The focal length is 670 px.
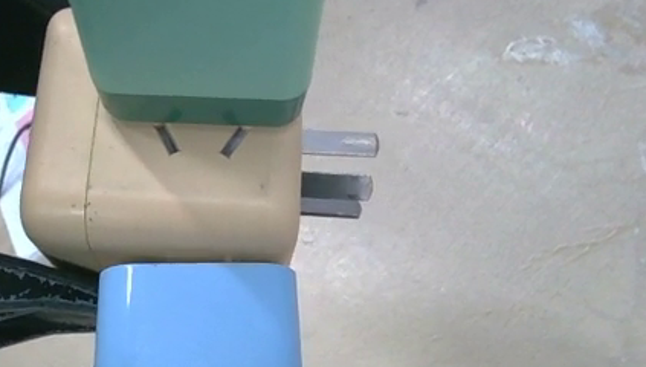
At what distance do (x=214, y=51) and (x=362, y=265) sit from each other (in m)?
0.226

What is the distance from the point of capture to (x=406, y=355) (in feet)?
0.981

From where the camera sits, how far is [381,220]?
12.81 inches

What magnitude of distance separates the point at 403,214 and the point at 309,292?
58mm

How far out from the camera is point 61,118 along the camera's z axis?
127 millimetres

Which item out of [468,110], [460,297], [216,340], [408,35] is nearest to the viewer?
[216,340]

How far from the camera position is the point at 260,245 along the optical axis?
0.424 ft

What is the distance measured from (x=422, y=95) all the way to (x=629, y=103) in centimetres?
8.8

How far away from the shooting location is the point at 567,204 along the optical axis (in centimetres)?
30.2

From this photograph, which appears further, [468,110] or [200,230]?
[468,110]

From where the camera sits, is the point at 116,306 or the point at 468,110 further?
the point at 468,110

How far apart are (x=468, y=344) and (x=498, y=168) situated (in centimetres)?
8.0

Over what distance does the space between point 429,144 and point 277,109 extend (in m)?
0.215

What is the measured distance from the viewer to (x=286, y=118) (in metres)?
0.128

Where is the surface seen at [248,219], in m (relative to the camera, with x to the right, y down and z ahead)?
(-0.015, 0.007, 0.127)

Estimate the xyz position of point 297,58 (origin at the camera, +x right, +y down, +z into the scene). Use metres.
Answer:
(-0.005, -0.020, 0.109)

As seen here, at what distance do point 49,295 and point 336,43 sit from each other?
10.31 inches

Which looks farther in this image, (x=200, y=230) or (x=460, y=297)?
(x=460, y=297)

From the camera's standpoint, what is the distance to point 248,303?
5.02 inches

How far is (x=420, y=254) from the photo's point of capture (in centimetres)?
31.4

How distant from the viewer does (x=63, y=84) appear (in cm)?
13.0

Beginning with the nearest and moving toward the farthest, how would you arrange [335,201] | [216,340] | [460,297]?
[216,340] < [335,201] < [460,297]

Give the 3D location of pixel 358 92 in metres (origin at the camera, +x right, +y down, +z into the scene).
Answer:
(0.016, -0.046, 0.354)
